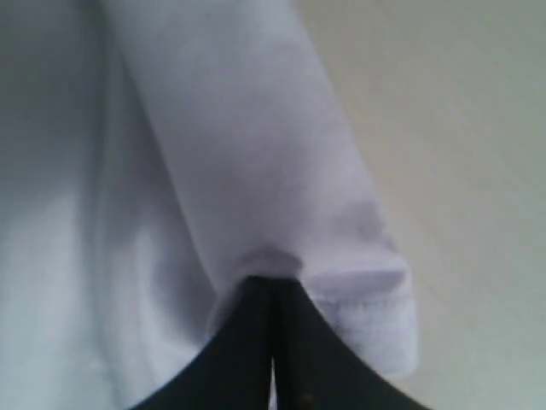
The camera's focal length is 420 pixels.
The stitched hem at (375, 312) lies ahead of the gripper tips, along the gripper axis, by 0.014 metres.
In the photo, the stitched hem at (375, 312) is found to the right of the gripper.
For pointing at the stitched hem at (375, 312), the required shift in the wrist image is down.
